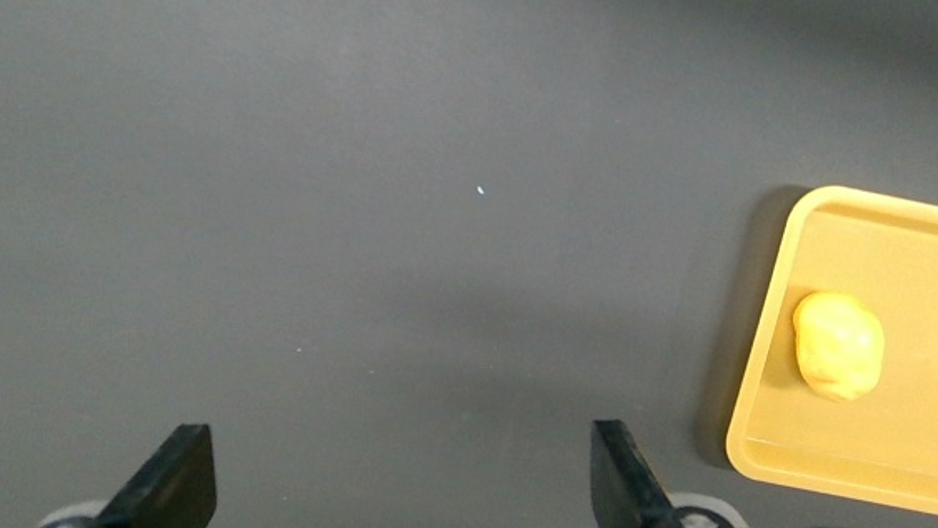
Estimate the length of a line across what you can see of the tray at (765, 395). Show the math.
Real size ≈ 26.5 cm
Edges: (846, 495), (903, 199)
Apparent size = sqrt((903 - 846)^2 + (495 - 199)^2) = 301 px
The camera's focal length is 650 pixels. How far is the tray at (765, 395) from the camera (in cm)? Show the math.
Depth = focal length * real size / apparent size = 650 * 26.5 / 301 = 57.2 cm
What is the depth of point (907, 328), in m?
0.57
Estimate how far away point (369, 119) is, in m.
0.55
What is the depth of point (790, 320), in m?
0.57
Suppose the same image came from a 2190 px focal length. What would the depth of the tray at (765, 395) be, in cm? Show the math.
Depth = focal length * real size / apparent size = 2190 * 26.5 / 301 = 192.8 cm
